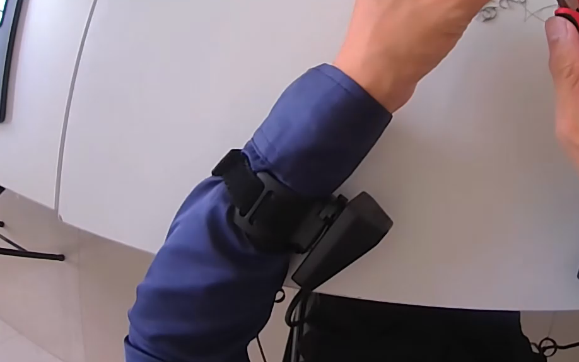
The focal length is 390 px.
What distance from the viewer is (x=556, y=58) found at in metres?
0.163

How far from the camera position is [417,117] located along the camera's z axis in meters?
0.245

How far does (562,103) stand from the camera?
165 millimetres

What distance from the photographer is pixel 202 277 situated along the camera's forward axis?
221 millimetres

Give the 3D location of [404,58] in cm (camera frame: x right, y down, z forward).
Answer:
(5.5, -5.9, 17.4)

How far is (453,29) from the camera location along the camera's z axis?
16.4cm

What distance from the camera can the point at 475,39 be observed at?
0.804 feet

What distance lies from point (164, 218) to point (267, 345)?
521 mm

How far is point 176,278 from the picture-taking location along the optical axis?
0.226 m

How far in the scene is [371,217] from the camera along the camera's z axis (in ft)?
0.734

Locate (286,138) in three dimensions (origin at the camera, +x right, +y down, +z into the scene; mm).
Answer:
(-2, -22, 201)

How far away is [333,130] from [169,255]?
13.1 cm

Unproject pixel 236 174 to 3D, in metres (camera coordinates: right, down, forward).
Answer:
(-0.031, -0.003, 0.220)

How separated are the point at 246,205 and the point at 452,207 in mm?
136

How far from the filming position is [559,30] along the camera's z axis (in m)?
0.157
